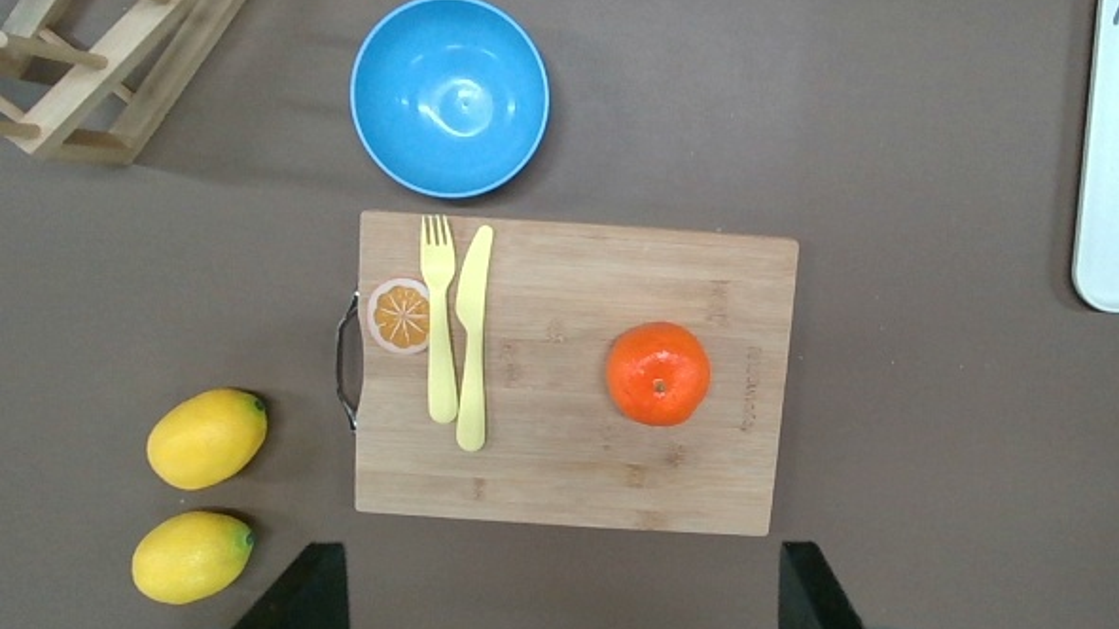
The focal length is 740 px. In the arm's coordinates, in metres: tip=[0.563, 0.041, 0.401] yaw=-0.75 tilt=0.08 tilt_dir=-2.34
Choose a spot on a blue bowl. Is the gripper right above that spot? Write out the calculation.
Blue bowl: pixel (447, 84)
Going straight down, the gripper lands at: (599, 277)
Gap right in the picture ~ -0.107 m
Gap up in the picture ~ 0.144 m
Picture right, in the arm's axes = (cos(yaw), sin(yaw)) = (cos(-0.75), sin(-0.75)) = (0.732, -0.682)
Picture up, in the arm's axes = (-sin(yaw), cos(yaw)) = (0.682, 0.732)
Move = gap right * picture right + gap up * picture up = -0.107 * (0.732, -0.682) + 0.144 * (0.682, 0.732) = (0.020, 0.178) m
New position = tip + move = (0.563, 0.041) + (0.020, 0.178) = (0.583, 0.219) m
Length of the move = sqrt(0.020**2 + 0.178**2) = 0.179 m
Lined up (within 0.02 m)? 0.179 >= 0.02, so no
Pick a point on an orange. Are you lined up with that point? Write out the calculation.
Orange: pixel (657, 368)
Going straight down, the gripper lands at: (599, 277)
Gap right in the picture ~ 0.040 m
Gap up in the picture ~ -0.053 m
Picture right, in the arm's axes = (cos(yaw), sin(yaw)) = (cos(-0.75), sin(-0.75)) = (0.732, -0.682)
Picture up, in the arm's axes = (-sin(yaw), cos(yaw)) = (0.682, 0.732)
Move = gap right * picture right + gap up * picture up = 0.040 * (0.732, -0.682) + (-0.053) * (0.682, 0.732) = (-0.007, -0.066) m
New position = tip + move = (0.563, 0.041) + (-0.007, -0.066) = (0.556, -0.025) m
Length of the move = sqrt((-0.007)**2 + (-0.066)**2) = 0.066 m
Lined up (within 0.02 m)? 0.066 >= 0.02, so no
